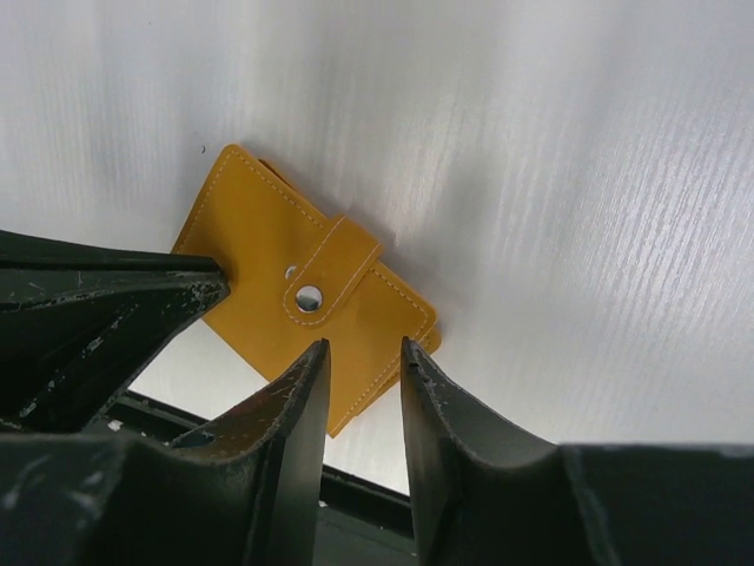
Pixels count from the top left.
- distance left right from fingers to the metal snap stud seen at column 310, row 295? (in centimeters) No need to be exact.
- It's 2 cm to the left.
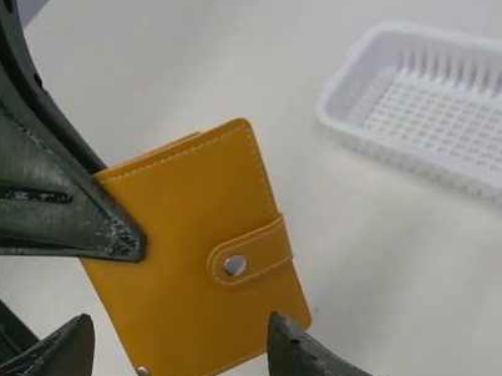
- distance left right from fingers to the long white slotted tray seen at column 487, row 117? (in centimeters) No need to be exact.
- It's 22 cm to the right.
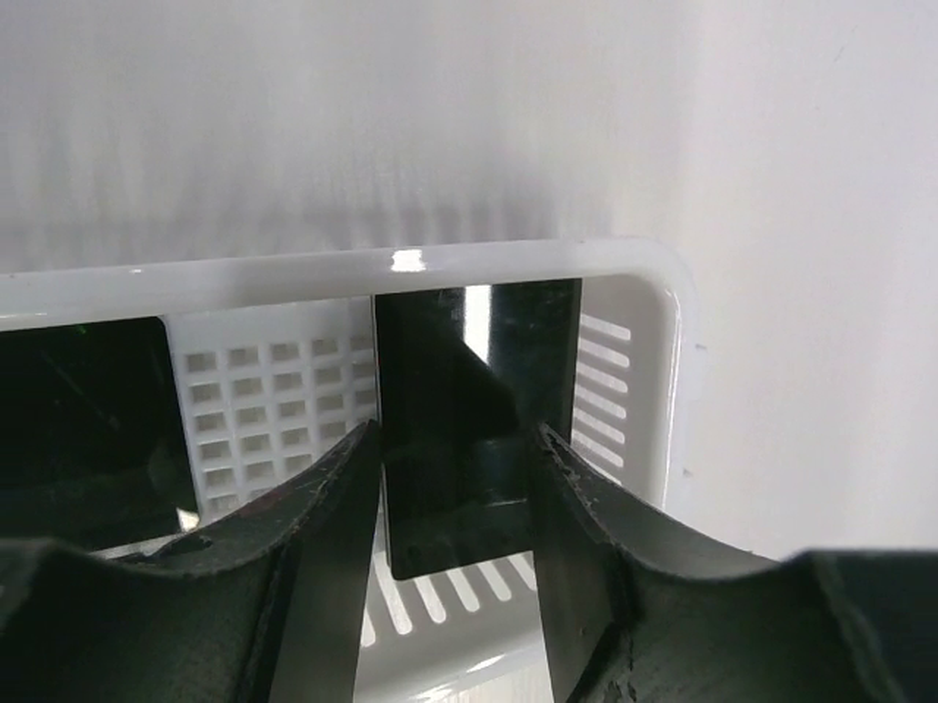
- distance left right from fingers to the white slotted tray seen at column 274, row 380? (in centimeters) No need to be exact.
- It's 4 cm to the left.
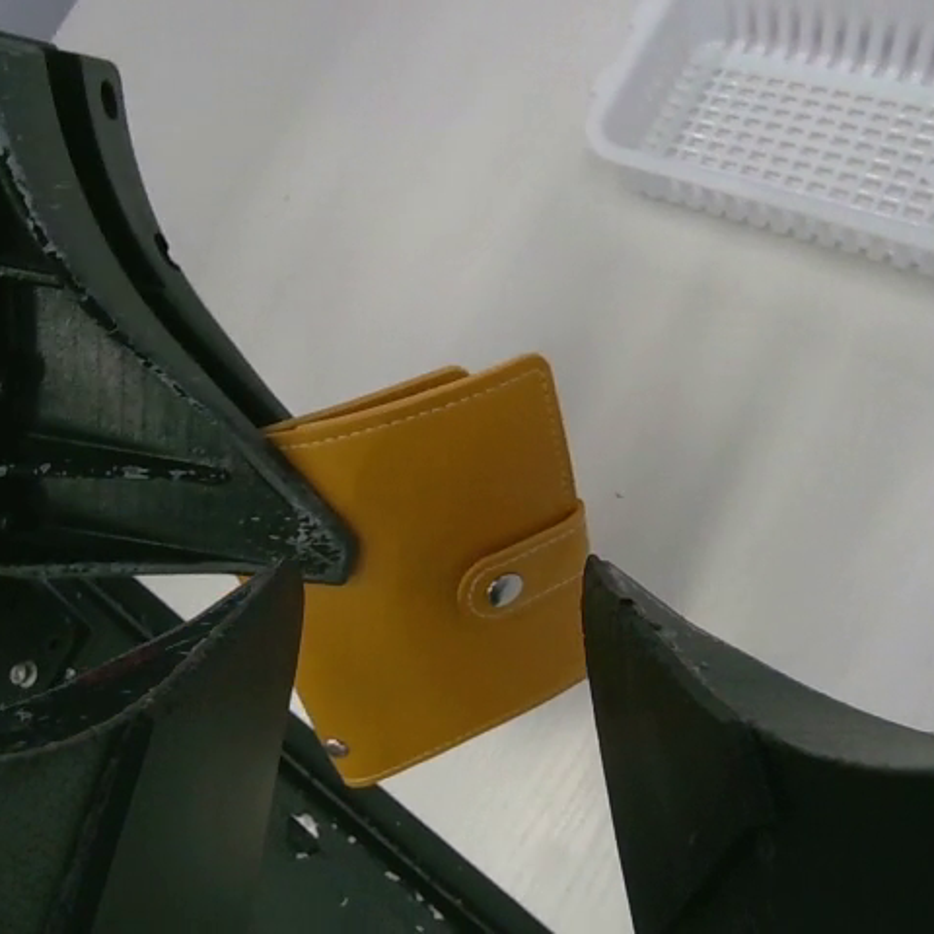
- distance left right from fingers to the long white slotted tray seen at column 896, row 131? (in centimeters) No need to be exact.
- It's 18 cm to the right.
